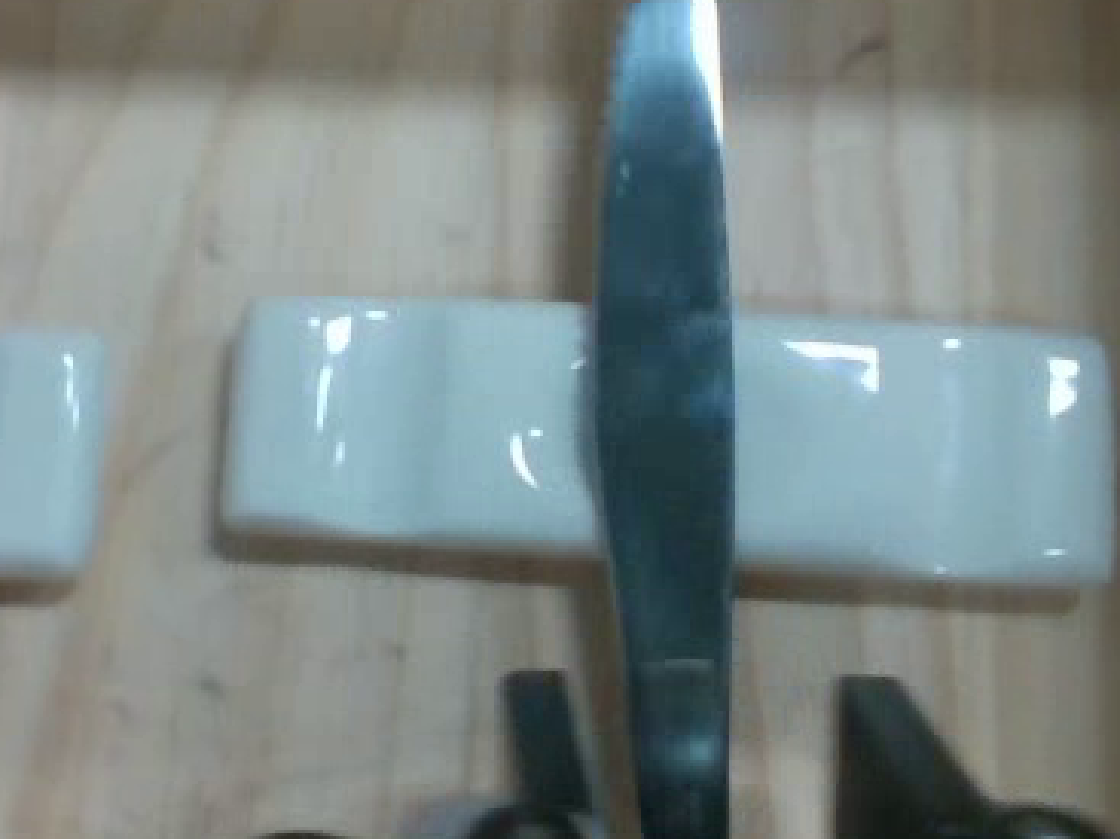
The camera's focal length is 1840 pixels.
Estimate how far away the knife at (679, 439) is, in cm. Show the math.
True size ≈ 1.8 cm
Edges: (590, 439), (733, 439)
Size in pixels = 733 - 590 = 143 px
Depth = focal length * true size / size in pixels = 1840 * 1.8 / 143 = 23.2 cm
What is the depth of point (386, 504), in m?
0.23
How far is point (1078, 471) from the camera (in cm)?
23.0
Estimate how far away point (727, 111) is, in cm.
24.7
